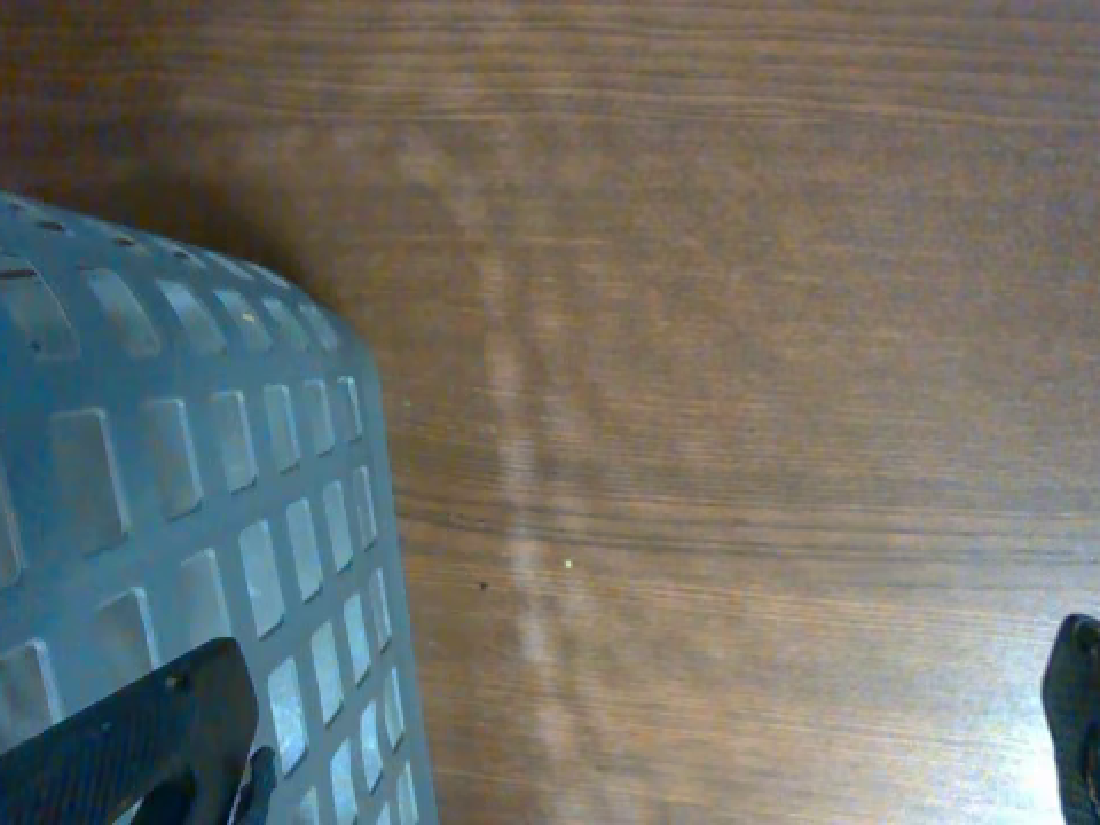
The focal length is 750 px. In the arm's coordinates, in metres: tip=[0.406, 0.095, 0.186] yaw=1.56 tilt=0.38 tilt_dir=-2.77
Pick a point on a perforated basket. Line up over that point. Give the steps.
Perforated basket: at (104, 459)
Going straight down, the gripper lands at: (701, 449)
Error right in the picture ≈ -0.106 m
Error up in the picture ≈ 0.018 m
Picture right, in the arm's axes = (cos(yaw), sin(yaw)) = (cos(1.56), sin(1.56)) = (0.011, 1.000)
Picture up, in the arm's axes = (-sin(yaw), cos(yaw)) = (-1.000, 0.011)
Move = error right × picture right + error up × picture up = -0.106 × (0.011, 1.000) + 0.018 × (-1.000, 0.011) = (-0.019, -0.106) m
Goal = tip + move = (0.406, 0.095) + (-0.019, -0.106) = (0.387, -0.011) m
Distance to move = √((-0.019)² + (-0.106)²) = 0.108 m
Lined up already (within 0.02 m)? 0.108 ≥ 0.02, so no
